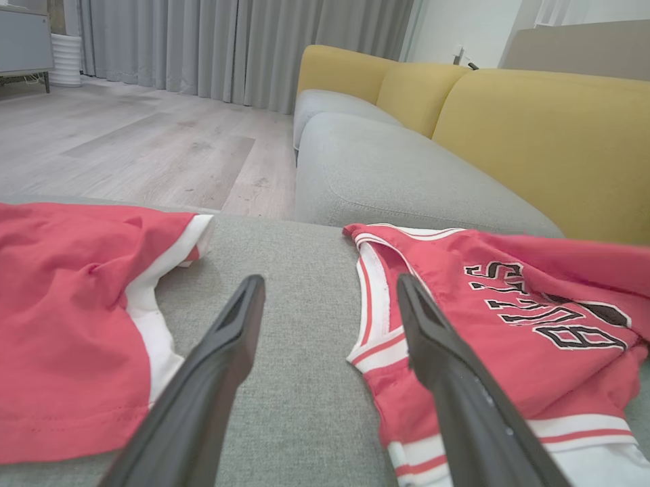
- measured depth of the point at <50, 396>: 5.6 inches
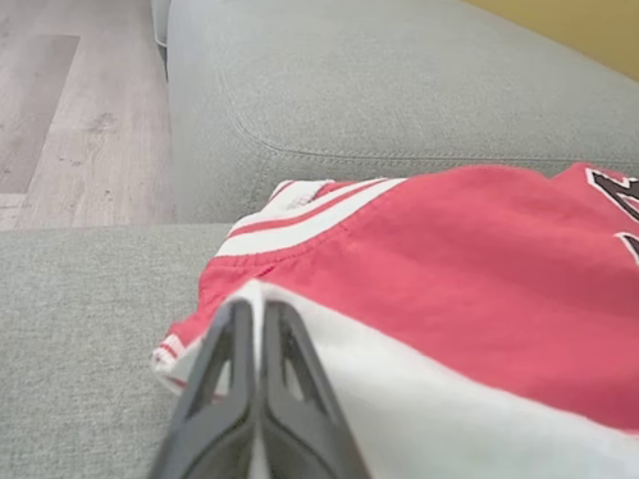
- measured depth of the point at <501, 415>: 4.6 inches
